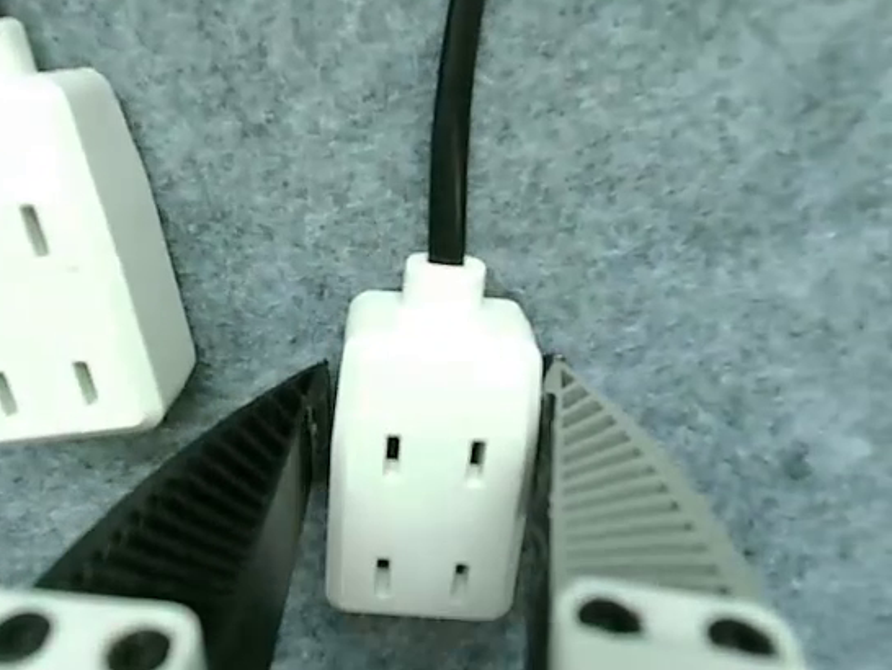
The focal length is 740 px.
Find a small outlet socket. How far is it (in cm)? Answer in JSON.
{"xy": [433, 448], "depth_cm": 10.4}
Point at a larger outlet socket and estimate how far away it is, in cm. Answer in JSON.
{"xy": [28, 252], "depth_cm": 8.8}
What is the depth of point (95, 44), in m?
0.098
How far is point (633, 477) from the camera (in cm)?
9.5
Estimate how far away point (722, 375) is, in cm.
11.6
